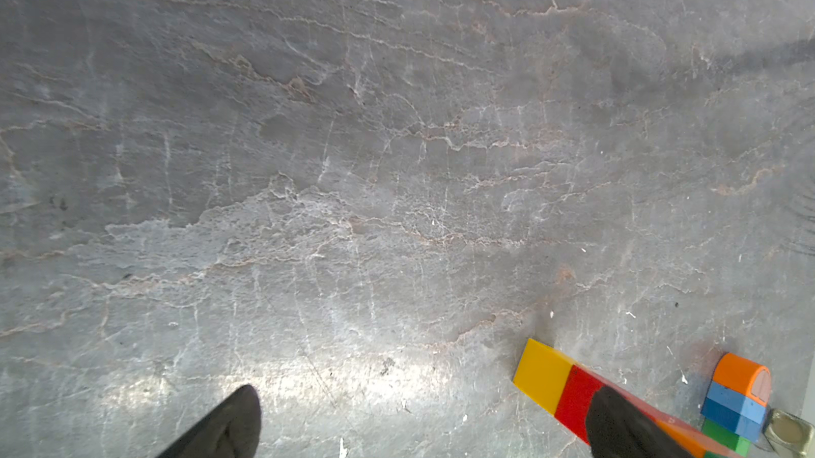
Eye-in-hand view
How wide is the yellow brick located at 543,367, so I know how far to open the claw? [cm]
3.3 cm
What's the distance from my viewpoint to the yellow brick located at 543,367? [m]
0.226 m
